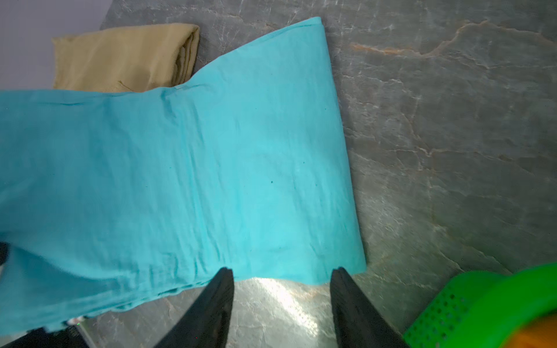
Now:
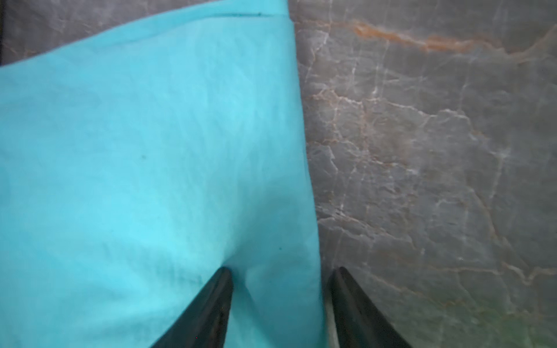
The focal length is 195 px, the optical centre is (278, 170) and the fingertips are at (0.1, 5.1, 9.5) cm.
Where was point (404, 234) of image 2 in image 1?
[371, 134]
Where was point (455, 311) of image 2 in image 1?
[394, 169]
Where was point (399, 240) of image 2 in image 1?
[368, 137]
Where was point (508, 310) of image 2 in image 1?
[419, 168]
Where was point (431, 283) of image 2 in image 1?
[383, 156]
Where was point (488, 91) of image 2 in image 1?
[411, 70]
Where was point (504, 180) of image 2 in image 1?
[418, 109]
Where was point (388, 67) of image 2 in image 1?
[366, 62]
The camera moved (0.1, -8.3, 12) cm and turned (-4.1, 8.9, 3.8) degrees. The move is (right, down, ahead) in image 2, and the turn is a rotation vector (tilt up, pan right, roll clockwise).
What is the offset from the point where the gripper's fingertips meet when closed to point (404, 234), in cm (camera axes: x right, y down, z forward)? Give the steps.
Match in image 1: (371, 134)
Lens distortion: small, but non-square pixels can throw off triangulation
Depth ≈ 9.3 cm
Right of the camera ≈ 6.0 cm
Down from the camera ≈ 2.8 cm
Offset = (right, down, depth) − fingertips = (6.0, 2.8, 9.3) − (0.1, 5.1, 9.5) = (5.9, -2.3, -0.2) cm
Between the fingers? no
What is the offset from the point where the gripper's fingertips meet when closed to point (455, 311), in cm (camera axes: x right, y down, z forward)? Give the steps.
Match in image 1: (394, 169)
Lens distortion: small
Corrected for the turn = (394, 169) rotated by (4.1, -8.9, -3.8) degrees = (356, 149)
Parallax in y = 149 − 311 = -162 px
Pixels from centre = 149 − 170 = -21 px
Depth = (focal length × move down − pixels from centre × move ahead) / parallax = (195 × (-8.3) − (-21) × 12) / (-162) = (-1618.5 − (-252)) / (-162) = -1366.5 / (-162) = 8.4 cm
Right of the camera ≈ 7.6 cm
Down from the camera ≈ 5.7 cm
Offset = (right, down, depth) − fingertips = (7.6, 5.7, 8.4) − (0.1, 5.1, 9.5) = (7.5, 0.6, -1.1) cm
Between the fingers? no
